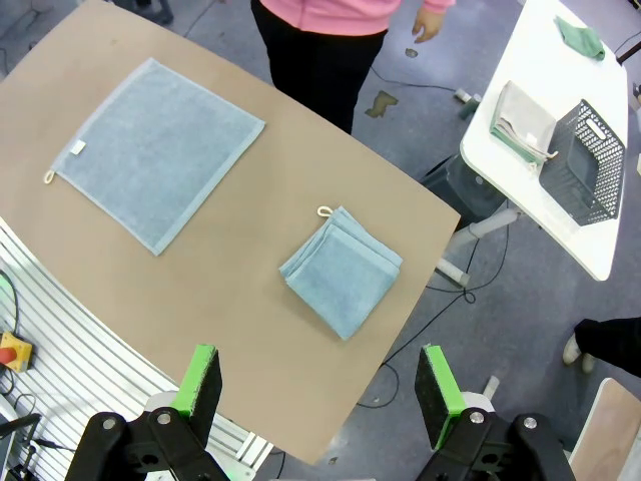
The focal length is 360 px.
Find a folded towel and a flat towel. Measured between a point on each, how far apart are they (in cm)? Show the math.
Folded towel: pixel (341, 269), depth ≈ 66.3 cm
Flat towel: pixel (155, 150), depth ≈ 66.8 cm
Gap in the image plane ≈ 44.2 cm
Depth gap = 66.8 − 66.3 = 0.5 cm
Straight-line distance = √(gap in the image plane² + depth gap²) = √(44.2² + 0.5²) = 44.2 cm
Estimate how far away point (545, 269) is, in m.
1.79
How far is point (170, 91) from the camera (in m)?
0.70
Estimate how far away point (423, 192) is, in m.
0.75
